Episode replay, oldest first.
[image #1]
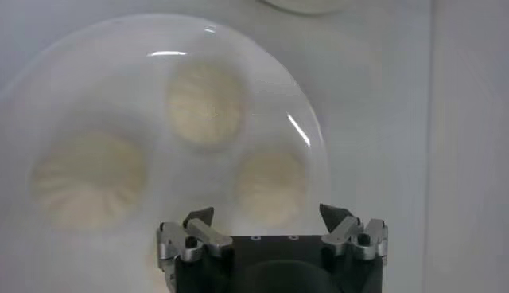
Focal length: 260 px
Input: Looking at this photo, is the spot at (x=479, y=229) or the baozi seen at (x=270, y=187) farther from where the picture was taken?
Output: The spot at (x=479, y=229).
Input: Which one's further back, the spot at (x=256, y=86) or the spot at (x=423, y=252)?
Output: The spot at (x=423, y=252).
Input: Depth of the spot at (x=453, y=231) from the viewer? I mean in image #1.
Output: About 424mm.
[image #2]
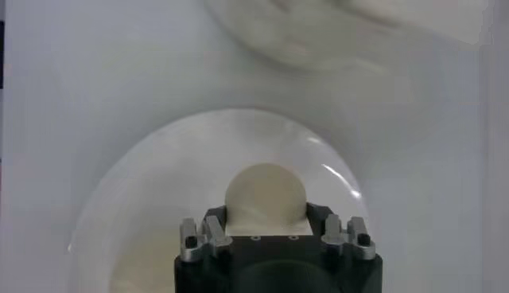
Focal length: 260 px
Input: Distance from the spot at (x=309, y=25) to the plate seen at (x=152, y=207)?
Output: About 267mm.
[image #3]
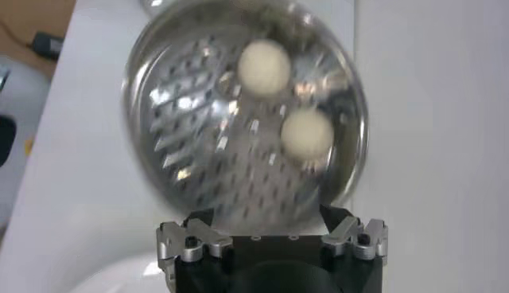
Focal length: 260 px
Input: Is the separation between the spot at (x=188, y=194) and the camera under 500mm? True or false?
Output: True.
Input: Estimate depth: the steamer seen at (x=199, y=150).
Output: About 338mm.
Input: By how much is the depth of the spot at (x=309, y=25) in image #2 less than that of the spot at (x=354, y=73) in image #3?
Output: 49mm.
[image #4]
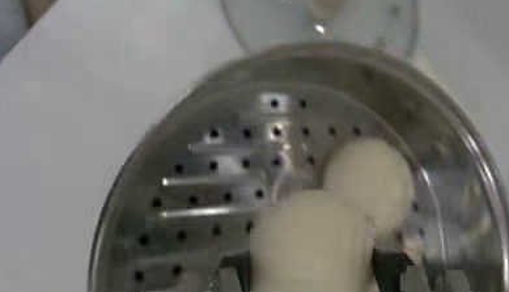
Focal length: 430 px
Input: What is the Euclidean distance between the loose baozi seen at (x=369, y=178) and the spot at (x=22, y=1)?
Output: About 938mm.
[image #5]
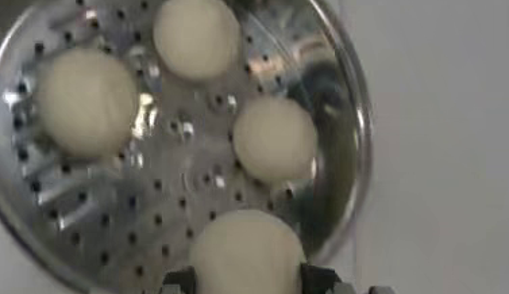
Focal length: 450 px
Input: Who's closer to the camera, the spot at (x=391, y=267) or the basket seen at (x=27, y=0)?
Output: The basket seen at (x=27, y=0).
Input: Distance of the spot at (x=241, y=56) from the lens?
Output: About 419mm.
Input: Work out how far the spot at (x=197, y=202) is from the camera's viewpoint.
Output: About 364mm.
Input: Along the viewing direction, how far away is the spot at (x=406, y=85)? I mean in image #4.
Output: About 310mm.
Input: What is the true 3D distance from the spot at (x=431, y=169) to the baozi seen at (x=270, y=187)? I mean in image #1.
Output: About 286mm.
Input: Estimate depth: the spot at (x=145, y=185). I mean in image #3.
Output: About 442mm.
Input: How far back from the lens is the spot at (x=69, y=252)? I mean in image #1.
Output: About 219mm.
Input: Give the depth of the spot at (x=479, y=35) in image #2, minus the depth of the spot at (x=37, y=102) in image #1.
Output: 173mm.
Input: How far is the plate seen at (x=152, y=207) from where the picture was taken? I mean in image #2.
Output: About 259mm.
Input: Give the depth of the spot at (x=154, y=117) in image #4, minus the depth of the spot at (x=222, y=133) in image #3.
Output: 105mm.
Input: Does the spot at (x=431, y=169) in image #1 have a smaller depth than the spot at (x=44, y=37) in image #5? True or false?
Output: False.
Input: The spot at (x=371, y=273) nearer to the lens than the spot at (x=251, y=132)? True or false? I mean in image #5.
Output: False.
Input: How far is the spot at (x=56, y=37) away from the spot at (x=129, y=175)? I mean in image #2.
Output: About 151mm.
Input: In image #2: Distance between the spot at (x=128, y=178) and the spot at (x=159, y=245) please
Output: About 75mm.
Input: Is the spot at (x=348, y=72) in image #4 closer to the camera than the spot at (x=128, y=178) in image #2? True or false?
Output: False.
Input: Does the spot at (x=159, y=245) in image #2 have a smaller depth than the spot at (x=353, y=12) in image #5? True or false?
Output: True.
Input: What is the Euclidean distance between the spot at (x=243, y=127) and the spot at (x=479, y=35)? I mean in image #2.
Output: About 382mm.
